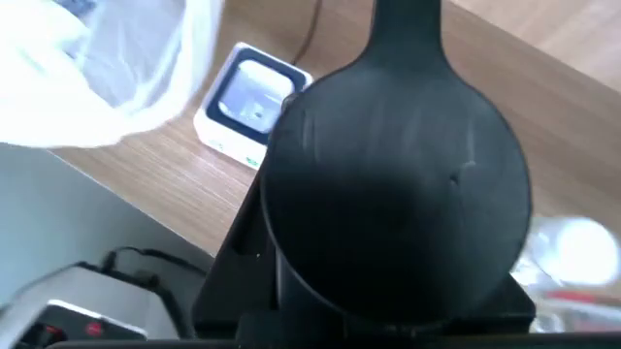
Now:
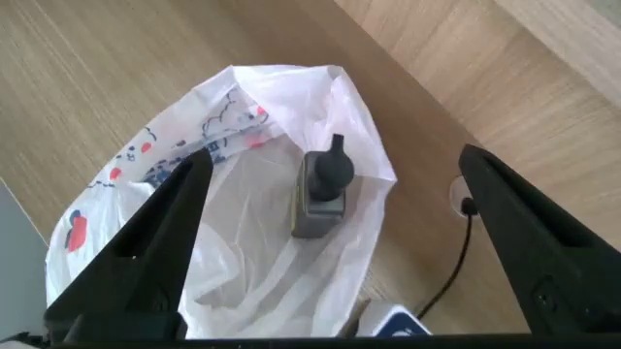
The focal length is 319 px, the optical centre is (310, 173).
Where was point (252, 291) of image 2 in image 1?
[142, 90]
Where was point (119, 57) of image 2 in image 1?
out of view
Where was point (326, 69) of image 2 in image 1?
out of view
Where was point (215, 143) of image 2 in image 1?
out of view
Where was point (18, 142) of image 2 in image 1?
out of view
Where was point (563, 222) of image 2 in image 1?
on the gripper
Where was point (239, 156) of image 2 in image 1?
out of view
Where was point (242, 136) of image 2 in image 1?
out of view
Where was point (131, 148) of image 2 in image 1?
out of view
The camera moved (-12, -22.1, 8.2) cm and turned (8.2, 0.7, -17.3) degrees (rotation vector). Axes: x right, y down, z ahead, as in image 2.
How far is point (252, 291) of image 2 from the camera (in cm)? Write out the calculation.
Same point in image 1: (142, 90)
Lens distortion: small
Corrected for the turn = (142, 90) rotated by (-8.2, -0.7, 17.3) degrees = (168, 91)
Shift in y = 91 - 291 = -200 px
Pixels from centre = 91 - 173 = -82 px
Depth = (focal length * move down - pixels from centre * move ahead) / shift = (319 * (-22.1) - (-82) * 8.2) / (-200) = (-7049.9 - (-672.4)) / (-200) = -6377.5 / (-200) = 31.9 cm
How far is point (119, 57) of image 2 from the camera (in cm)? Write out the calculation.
Same point in image 1: out of view, so can't triangulate
Depth ~ 38.2 cm
